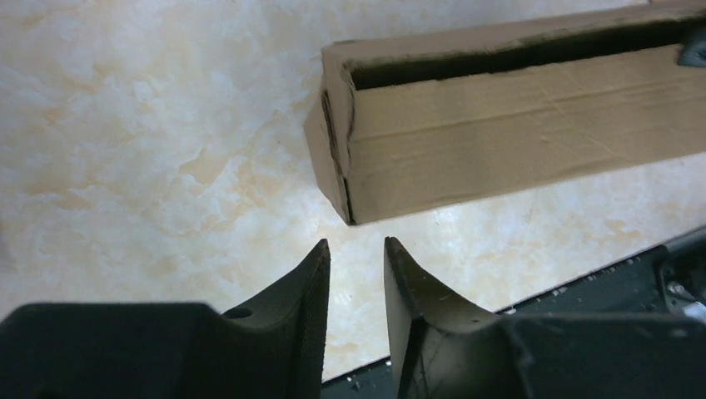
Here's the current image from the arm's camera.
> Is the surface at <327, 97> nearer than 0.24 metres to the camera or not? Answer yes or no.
Yes
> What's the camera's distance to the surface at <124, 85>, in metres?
0.299
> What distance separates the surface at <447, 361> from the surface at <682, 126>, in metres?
0.216
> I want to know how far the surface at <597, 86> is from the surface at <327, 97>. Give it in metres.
0.133
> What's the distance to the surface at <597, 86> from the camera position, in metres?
0.176
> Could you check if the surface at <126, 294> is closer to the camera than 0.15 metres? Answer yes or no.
No
